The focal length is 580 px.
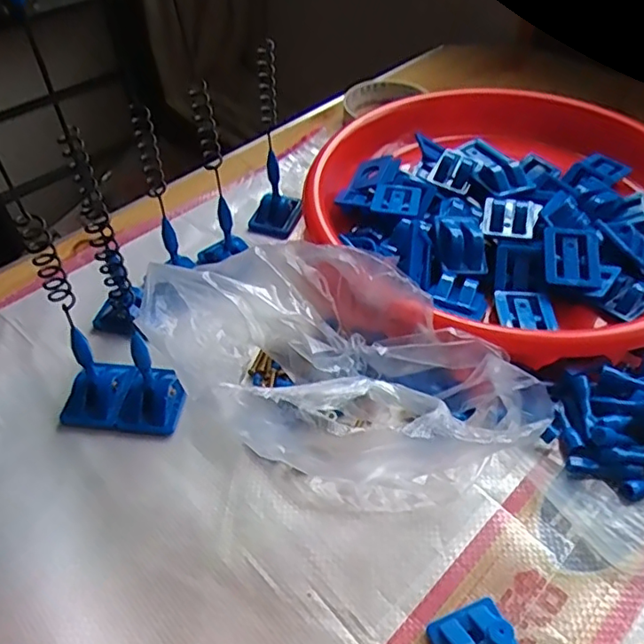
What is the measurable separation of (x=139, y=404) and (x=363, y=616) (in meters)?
0.170

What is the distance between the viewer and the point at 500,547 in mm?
292

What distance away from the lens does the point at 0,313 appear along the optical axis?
407 mm

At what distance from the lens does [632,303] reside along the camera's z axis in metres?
0.390

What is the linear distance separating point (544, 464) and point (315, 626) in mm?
153

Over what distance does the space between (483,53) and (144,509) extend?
655mm

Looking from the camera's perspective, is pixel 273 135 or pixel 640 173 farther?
pixel 273 135

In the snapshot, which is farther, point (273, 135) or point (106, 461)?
point (273, 135)

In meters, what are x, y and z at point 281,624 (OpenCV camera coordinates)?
(-0.019, 0.139, 0.269)

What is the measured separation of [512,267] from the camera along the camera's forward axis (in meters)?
0.403

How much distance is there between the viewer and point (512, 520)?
302 millimetres

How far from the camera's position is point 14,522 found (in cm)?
30.1

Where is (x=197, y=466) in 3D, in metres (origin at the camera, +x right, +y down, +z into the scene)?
(-0.069, 0.080, 0.325)

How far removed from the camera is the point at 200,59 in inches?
43.17

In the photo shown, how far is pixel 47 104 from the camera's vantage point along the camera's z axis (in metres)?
1.195

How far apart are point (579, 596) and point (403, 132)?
37.4 cm

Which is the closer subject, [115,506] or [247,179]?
[115,506]

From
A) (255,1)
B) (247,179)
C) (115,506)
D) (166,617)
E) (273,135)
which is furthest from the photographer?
(255,1)

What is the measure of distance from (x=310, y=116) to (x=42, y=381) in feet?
1.220

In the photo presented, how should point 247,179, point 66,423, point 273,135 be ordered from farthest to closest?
1. point 273,135
2. point 247,179
3. point 66,423

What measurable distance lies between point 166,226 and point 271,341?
127 mm

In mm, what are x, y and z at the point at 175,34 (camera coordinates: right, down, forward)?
(-268, -526, 1067)

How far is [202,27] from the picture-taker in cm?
106.6
